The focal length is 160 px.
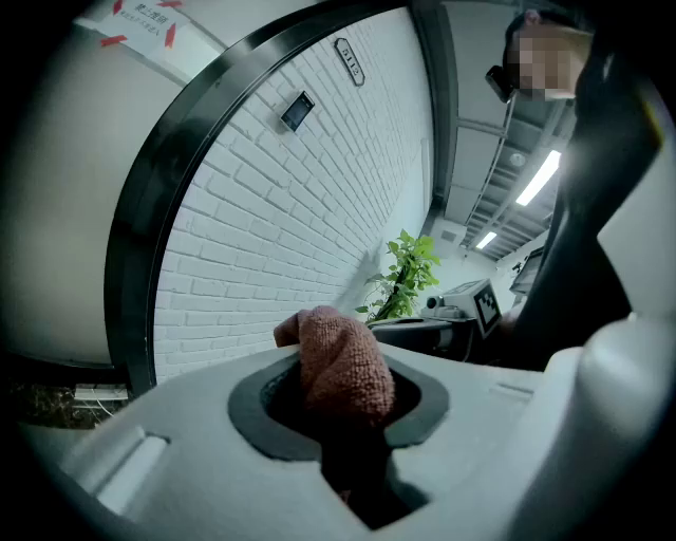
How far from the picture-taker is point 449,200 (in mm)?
2669

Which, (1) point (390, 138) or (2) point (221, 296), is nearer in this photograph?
(2) point (221, 296)

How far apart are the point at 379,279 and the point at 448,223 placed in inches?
129.08

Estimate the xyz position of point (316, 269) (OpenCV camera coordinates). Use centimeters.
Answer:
(-12.4, 0.8, 88.8)

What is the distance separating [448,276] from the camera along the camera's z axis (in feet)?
15.106

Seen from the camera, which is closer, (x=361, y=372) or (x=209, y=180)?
(x=361, y=372)

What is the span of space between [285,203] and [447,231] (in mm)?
4103

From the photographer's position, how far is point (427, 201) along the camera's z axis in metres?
2.566

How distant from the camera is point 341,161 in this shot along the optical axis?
0.689m

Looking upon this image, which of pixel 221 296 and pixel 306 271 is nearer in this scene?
pixel 221 296

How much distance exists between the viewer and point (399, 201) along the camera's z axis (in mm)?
1528

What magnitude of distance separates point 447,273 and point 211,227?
19.010ft

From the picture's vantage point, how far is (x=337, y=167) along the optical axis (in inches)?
27.08

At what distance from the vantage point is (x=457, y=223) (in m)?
3.224

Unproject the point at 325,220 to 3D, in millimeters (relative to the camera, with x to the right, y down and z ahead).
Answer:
(-63, -244, 782)

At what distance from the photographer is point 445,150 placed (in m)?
1.918

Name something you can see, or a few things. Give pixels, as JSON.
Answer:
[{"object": "reddish-brown terry cloth", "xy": [344, 364]}]

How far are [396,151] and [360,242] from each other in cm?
81.2
